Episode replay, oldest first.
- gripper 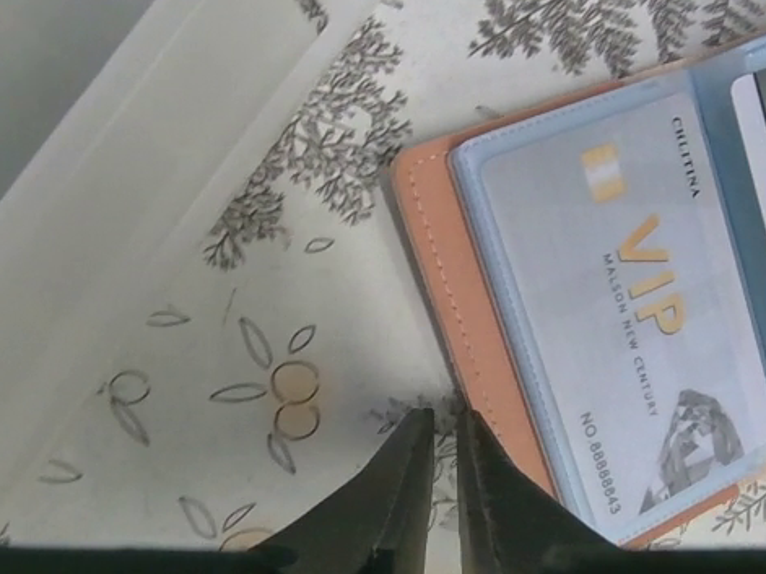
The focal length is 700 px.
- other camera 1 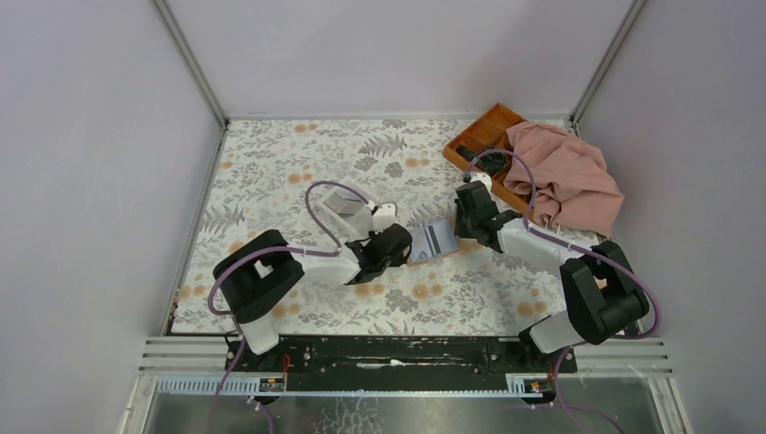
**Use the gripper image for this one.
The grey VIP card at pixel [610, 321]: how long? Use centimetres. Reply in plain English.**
Around 9 centimeters long.

